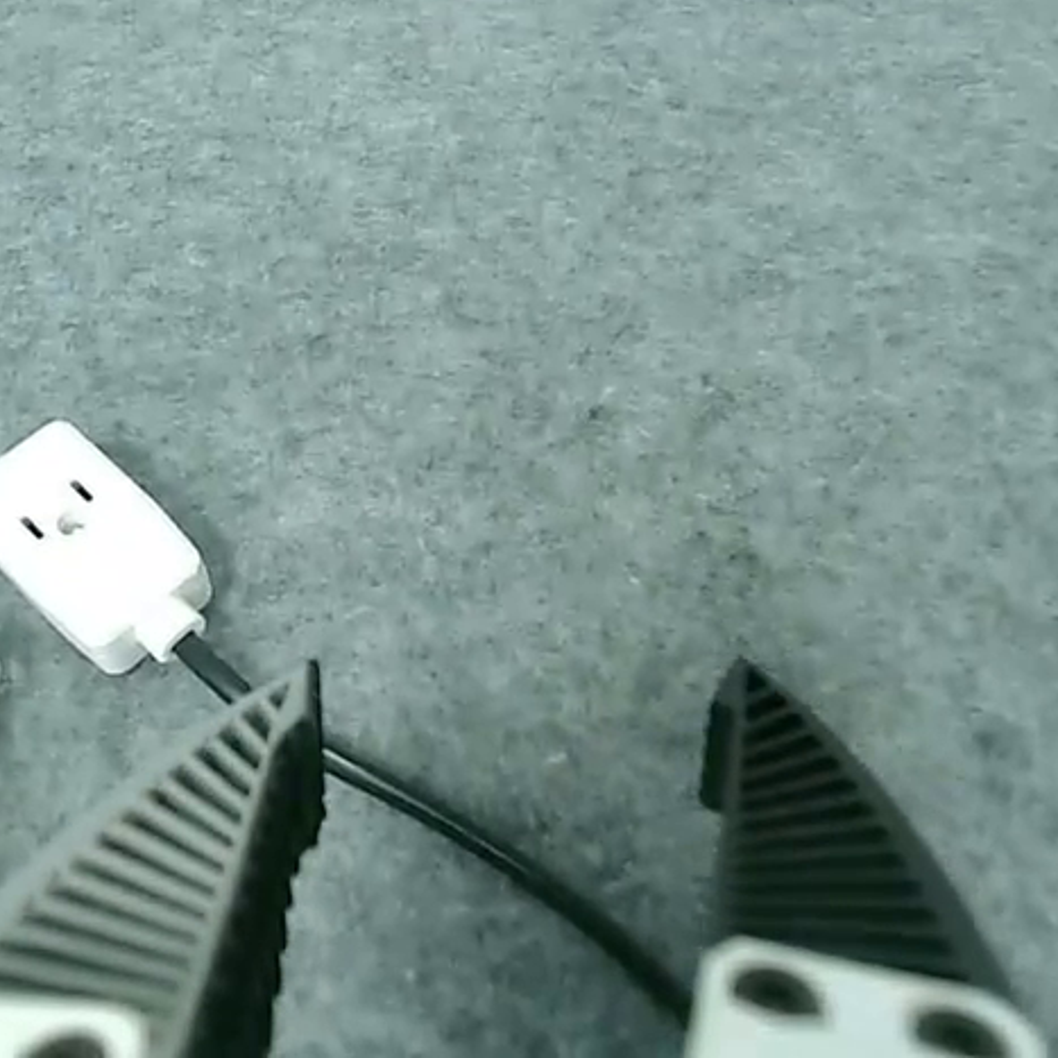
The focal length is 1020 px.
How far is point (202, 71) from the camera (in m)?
0.310
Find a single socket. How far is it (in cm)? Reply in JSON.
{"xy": [78, 540], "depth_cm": 20.0}
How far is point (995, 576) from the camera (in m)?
0.218
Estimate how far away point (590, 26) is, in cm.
32.4
